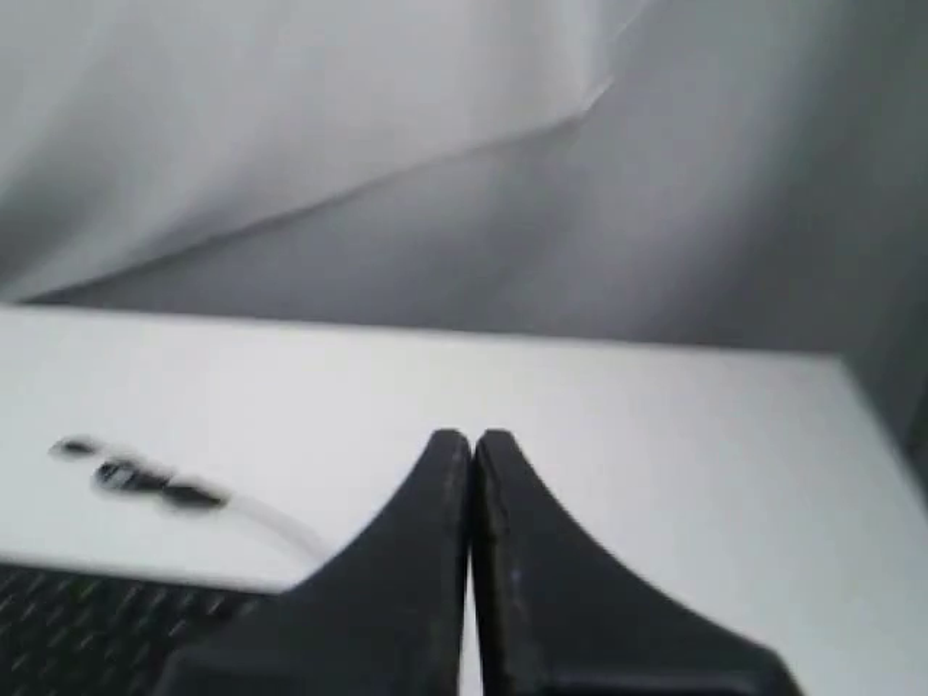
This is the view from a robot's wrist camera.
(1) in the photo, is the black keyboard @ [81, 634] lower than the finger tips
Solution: Yes.
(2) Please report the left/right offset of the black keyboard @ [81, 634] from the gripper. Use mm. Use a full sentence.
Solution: The sideways correction needed to align the end effector with the black keyboard is 232 mm left.
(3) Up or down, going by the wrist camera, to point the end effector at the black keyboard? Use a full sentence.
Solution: In the gripper's camera frame, the direction toward the black keyboard is down.
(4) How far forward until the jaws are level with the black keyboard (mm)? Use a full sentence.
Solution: For the fingertips to be even with the black keyboard, the arm must advance 249 mm.
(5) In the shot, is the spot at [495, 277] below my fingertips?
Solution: No.
